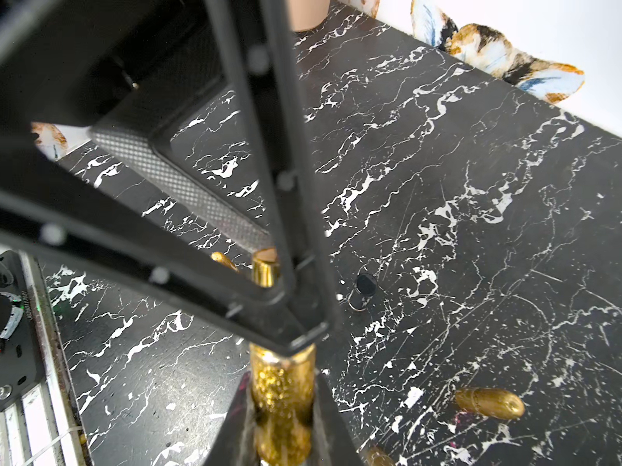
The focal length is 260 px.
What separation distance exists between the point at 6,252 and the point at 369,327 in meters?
0.507

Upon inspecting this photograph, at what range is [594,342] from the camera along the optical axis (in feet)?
0.898

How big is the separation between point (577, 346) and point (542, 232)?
0.114 m

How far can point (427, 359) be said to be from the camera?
0.890ft

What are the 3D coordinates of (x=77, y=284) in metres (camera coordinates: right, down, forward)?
(-0.311, 0.064, 0.321)

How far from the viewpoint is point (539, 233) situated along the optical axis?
0.324m

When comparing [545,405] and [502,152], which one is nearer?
[545,405]

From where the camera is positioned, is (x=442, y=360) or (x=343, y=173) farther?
(x=343, y=173)

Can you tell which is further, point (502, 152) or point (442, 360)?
point (502, 152)

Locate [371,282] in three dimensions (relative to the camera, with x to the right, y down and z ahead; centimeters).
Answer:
(6.6, 5.2, 30.1)

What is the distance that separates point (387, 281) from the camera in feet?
1.005

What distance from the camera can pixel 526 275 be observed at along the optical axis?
0.303m

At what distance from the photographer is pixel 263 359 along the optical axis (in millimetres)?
67

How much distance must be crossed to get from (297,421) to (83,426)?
0.327 metres

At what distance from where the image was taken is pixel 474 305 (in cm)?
29.2

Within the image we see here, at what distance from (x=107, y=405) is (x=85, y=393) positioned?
0.032 metres

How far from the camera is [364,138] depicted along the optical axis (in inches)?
15.79

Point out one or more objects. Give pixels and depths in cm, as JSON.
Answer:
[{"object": "gold lipstick", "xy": [282, 403], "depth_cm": 7.0}]
